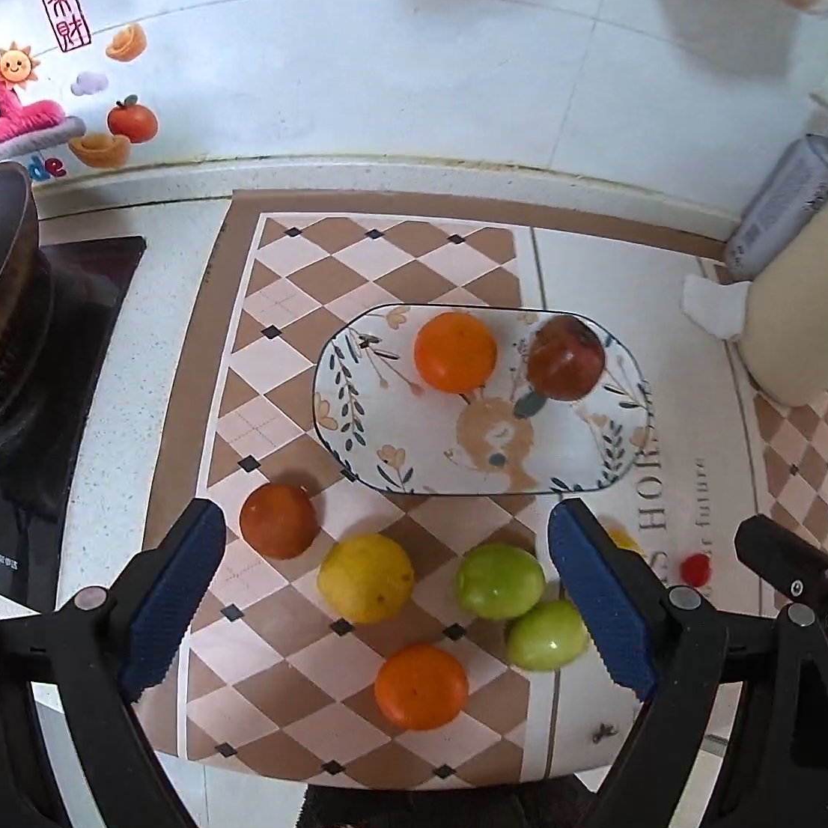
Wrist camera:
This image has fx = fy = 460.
**How far are the dark red pomegranate at x=566, y=357 and the brown-red fruit at x=278, y=517 from each other? I need it in cm. No need to be exact.**
23

**The brown-red fruit at x=278, y=517 width? I need it in cm. No need to be exact.**
5

**The yellow lemon at x=364, y=579 and the dark red pomegranate at x=566, y=357: which one is nearer to the camera?**
yellow lemon

